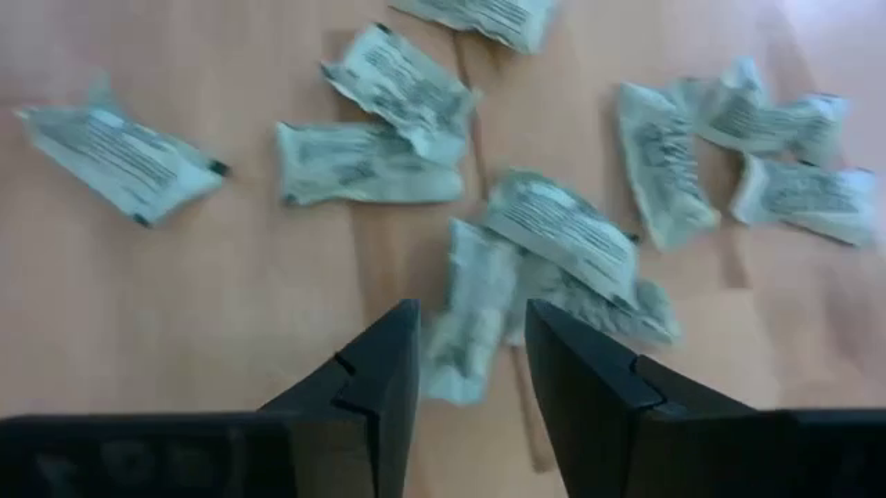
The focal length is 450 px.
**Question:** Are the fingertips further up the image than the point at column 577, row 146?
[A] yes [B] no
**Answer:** B

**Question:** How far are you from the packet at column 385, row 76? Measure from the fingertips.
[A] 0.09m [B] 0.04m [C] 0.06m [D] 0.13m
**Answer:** A

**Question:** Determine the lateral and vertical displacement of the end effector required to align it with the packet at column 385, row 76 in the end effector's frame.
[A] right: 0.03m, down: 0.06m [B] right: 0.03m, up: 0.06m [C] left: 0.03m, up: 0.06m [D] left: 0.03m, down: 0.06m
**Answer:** C

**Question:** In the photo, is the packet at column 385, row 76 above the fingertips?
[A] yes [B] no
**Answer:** A

